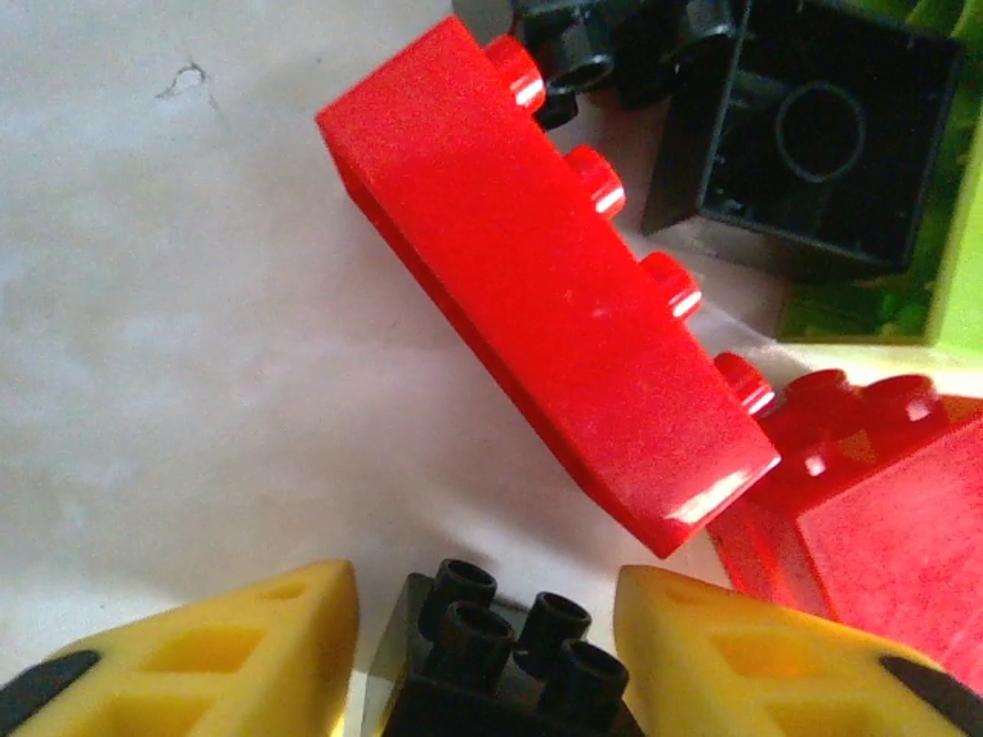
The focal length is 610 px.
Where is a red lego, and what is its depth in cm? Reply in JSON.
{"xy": [496, 221], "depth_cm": 6.5}
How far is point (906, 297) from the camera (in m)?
0.08
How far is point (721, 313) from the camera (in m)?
0.10
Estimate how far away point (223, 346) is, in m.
0.09
